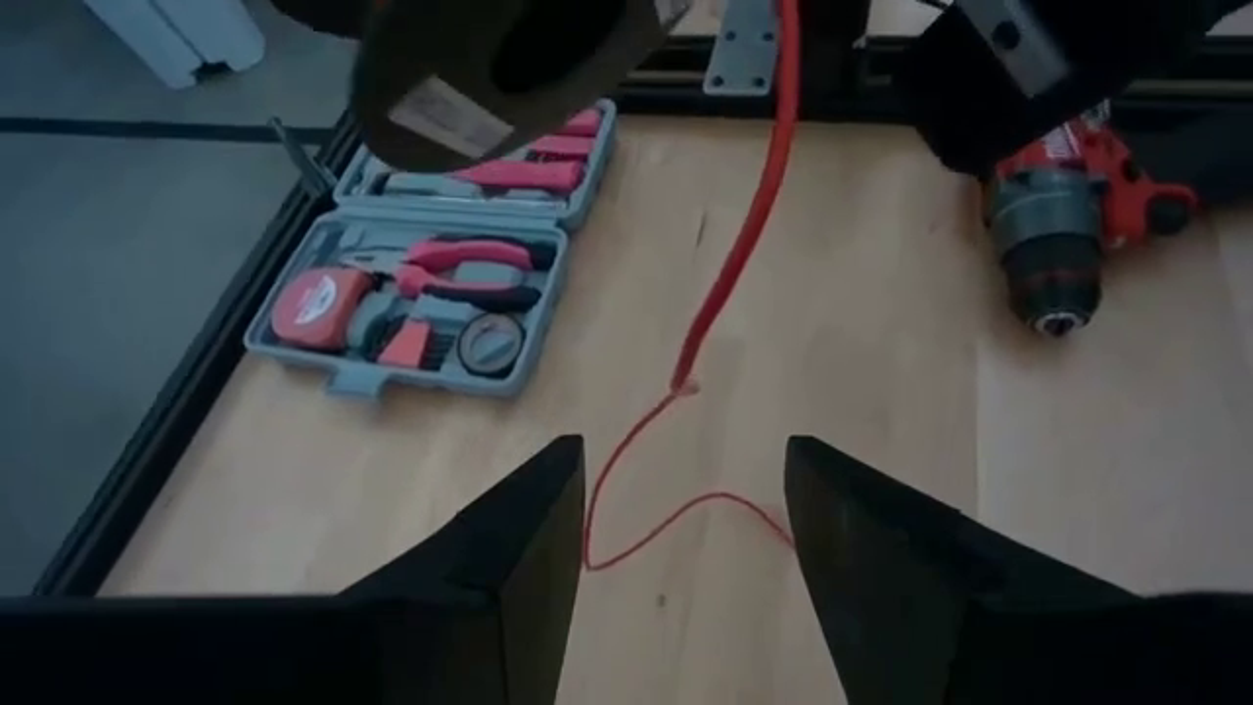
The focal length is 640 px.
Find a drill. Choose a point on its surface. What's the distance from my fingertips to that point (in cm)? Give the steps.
Where the fingertips would meet: pixel (689, 468), depth ≈ 11.0 cm
Drill: pixel (1060, 196), depth ≈ 33.8 cm
Forward = object depth - fingertip depth = 33.8 - 11.0 = 22.8 cm
Right of the fingertips ≈ 22.1 cm
Down from the fingertips ≈ -10.6 cm
Straight-line distance = √(forward² + right² + down²) = √(22.8² + 22.1² + (-10.6)²) = 33.5 cm
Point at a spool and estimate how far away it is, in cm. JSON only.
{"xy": [490, 79], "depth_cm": 9.5}
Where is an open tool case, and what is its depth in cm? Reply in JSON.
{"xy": [433, 294], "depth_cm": 41.8}
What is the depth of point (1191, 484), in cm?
30.1
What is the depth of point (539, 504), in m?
0.078
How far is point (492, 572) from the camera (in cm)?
6.2
